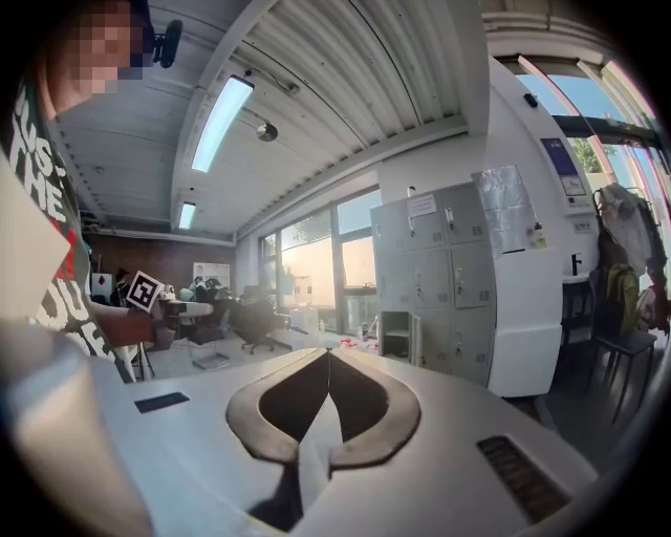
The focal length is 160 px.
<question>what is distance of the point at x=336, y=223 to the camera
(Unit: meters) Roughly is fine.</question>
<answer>2.59</answer>
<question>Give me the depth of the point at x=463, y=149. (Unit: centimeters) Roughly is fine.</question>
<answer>120</answer>
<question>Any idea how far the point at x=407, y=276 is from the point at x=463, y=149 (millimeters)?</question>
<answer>1610</answer>
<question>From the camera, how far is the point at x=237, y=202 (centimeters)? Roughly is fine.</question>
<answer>283</answer>
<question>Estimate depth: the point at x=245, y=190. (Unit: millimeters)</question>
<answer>2477</answer>
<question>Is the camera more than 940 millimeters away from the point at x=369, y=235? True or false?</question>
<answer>true</answer>
